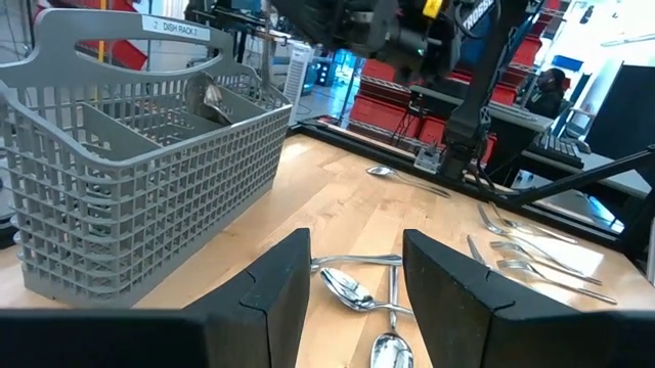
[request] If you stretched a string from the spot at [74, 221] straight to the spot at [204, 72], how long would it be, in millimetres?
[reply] ~237 mm
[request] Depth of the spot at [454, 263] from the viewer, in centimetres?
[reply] ~7.8 cm
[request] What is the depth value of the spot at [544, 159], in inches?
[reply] ~40.3 in
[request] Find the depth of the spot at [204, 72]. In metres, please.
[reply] ~0.395 m
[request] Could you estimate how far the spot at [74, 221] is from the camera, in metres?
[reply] ~0.224 m
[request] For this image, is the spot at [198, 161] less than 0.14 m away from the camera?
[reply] no
